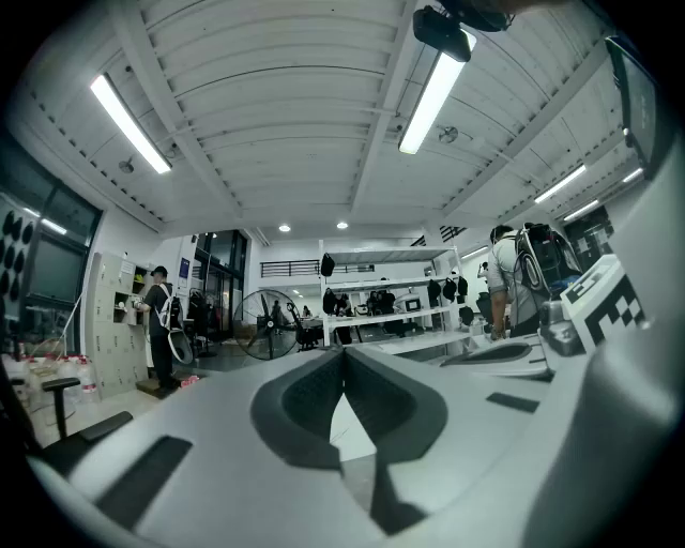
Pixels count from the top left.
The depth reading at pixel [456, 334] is 6.3 ft.
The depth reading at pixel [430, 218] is 9.4 ft.
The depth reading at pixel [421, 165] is 6.1 ft.
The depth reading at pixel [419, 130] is 3.5 ft.
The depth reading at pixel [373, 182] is 7.2 ft.
